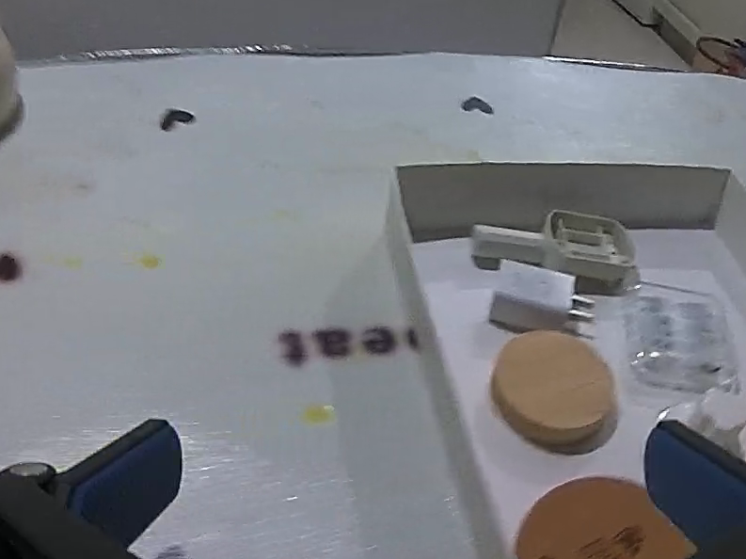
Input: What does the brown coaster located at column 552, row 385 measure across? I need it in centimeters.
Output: 6.9 centimeters
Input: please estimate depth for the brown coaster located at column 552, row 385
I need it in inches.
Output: 14.2 inches
